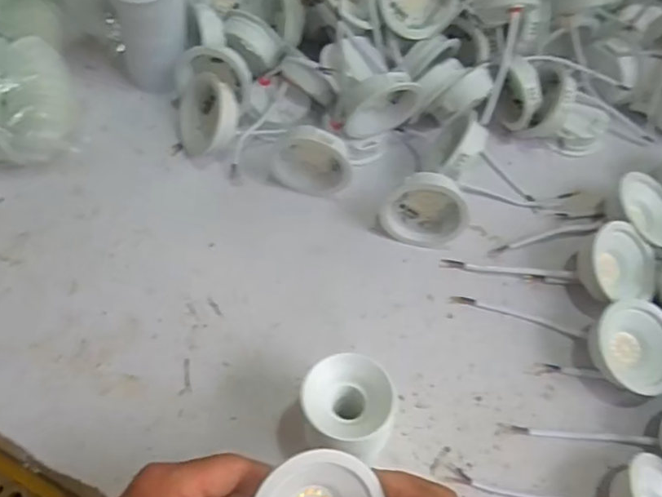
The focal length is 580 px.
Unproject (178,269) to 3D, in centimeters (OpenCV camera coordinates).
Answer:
(-12.9, 1.8, 48.0)

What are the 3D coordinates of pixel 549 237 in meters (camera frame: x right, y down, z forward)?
(0.194, -0.010, 0.524)

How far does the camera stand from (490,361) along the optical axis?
1.521 ft

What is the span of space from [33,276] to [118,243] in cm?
7.2

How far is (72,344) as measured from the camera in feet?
1.441

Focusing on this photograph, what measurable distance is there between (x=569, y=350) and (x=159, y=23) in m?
0.454

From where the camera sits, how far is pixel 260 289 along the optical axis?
475 mm

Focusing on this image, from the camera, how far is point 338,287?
0.482 m

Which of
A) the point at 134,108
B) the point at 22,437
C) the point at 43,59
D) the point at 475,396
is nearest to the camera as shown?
the point at 22,437

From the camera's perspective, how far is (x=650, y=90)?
1.887 ft

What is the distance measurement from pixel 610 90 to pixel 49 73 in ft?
1.701

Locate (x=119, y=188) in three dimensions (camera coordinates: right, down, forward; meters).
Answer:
(-0.190, -0.054, 0.510)

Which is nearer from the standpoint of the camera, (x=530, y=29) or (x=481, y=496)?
(x=481, y=496)

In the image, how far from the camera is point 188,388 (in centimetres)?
43.1

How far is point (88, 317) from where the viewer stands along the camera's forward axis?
1.481 ft

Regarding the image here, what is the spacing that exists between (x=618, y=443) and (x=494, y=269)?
16.2 centimetres

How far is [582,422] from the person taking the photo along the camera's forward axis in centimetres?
44.6

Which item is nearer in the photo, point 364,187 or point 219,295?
point 219,295

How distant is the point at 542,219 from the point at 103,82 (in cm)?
44.3

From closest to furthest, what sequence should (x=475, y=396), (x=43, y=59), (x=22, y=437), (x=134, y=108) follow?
(x=22, y=437), (x=475, y=396), (x=43, y=59), (x=134, y=108)

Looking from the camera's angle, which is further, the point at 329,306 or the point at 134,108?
the point at 134,108

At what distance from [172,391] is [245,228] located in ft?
0.505

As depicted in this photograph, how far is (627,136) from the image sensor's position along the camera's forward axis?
585 millimetres
